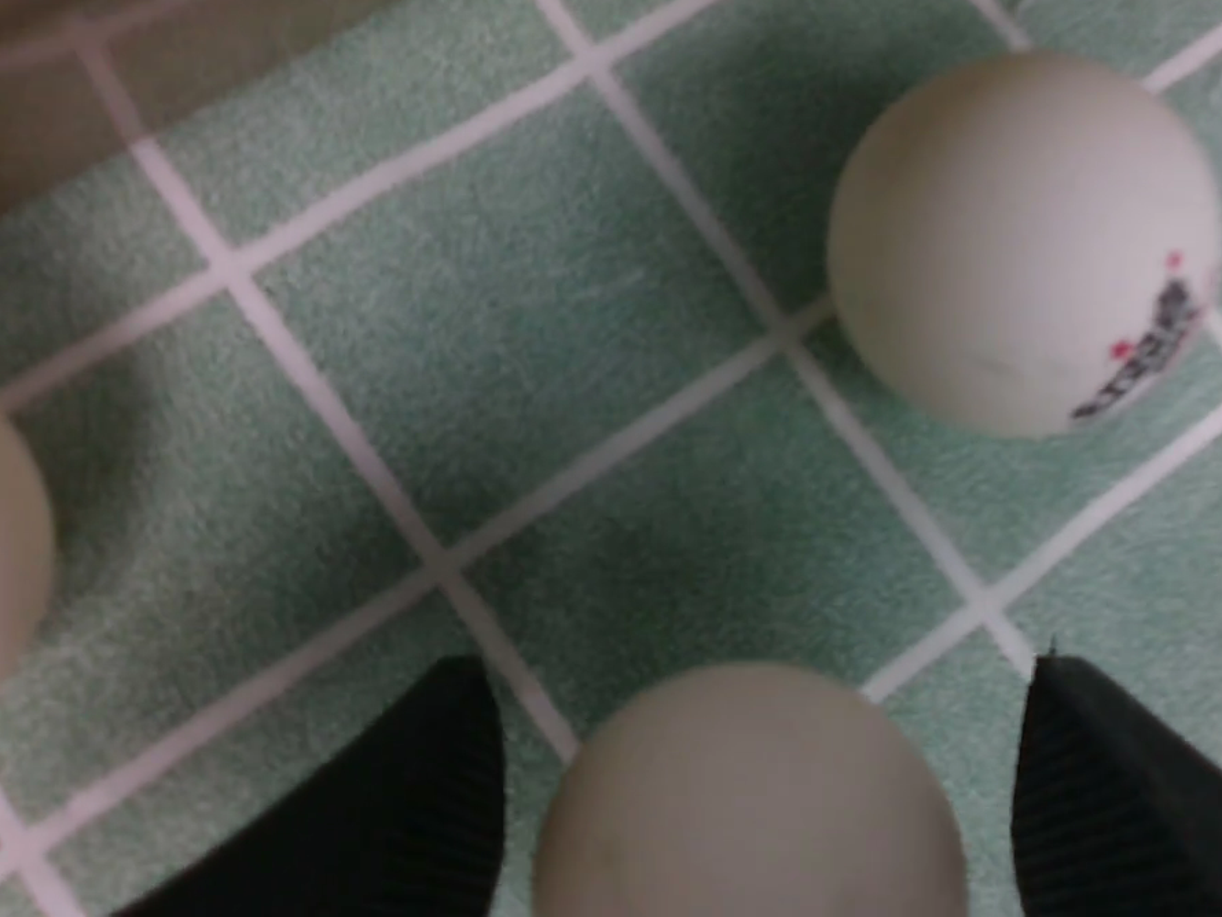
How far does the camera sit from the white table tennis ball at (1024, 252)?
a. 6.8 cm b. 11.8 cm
b
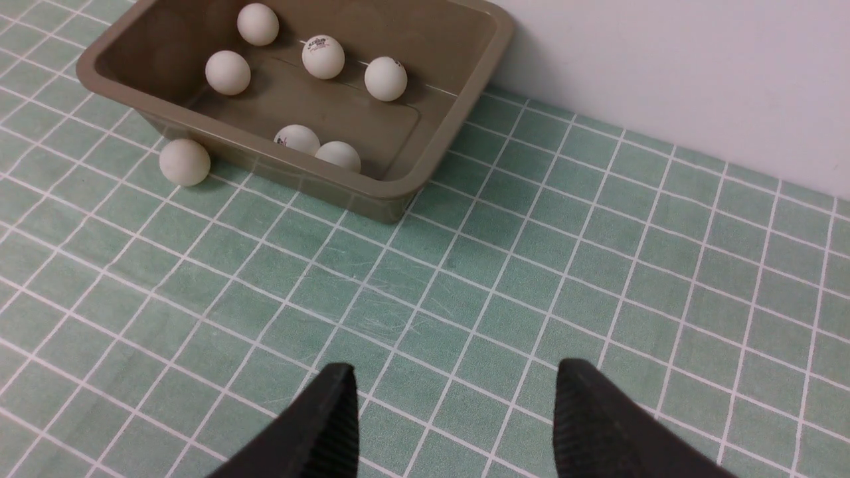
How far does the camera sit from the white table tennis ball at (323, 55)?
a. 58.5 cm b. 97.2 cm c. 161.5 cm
a
